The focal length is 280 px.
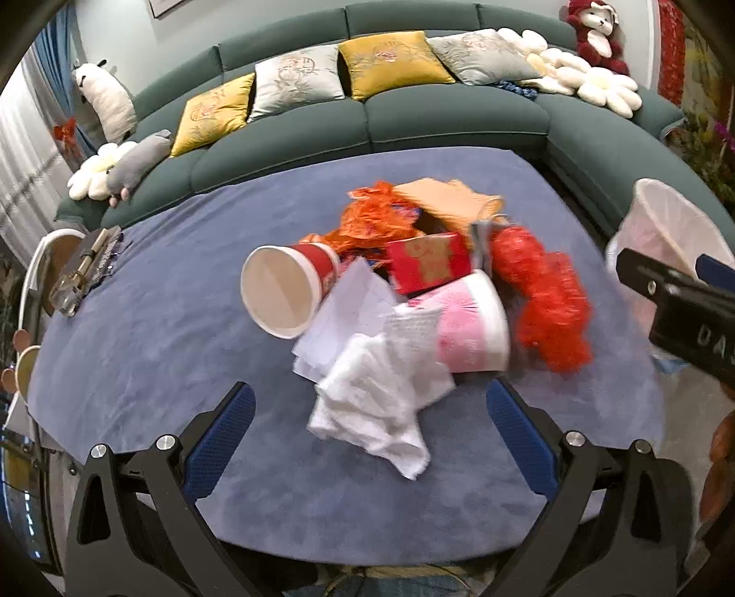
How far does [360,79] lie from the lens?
92.8cm

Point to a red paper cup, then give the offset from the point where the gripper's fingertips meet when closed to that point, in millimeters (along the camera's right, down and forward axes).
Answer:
[287, 290], offset (-64, -42, 90)

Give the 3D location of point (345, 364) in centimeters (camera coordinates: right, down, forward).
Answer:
(-1.6, 4.5, 19.0)

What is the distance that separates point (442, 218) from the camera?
30.5 centimetres

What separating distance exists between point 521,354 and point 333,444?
18.3 cm

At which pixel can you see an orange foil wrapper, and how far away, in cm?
(375, 221), 29.2 cm

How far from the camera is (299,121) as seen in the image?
34.43 inches

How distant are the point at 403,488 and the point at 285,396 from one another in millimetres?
133

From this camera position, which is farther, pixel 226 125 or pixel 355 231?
pixel 226 125

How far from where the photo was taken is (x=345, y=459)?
0.660 feet

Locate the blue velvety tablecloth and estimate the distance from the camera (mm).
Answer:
(152, 349), 300 mm

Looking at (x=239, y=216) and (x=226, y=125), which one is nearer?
(x=239, y=216)

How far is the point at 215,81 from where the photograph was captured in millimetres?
1027

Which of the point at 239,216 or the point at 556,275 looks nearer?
the point at 556,275

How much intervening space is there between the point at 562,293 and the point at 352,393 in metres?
0.182

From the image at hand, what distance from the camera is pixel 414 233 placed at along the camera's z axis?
296 millimetres

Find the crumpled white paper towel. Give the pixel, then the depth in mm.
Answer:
(375, 400), 192 mm

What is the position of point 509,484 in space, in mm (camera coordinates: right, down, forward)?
(110, 145, 165)

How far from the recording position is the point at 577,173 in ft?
2.204

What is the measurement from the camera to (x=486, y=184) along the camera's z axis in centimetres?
38.8

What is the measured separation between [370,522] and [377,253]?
0.257 meters
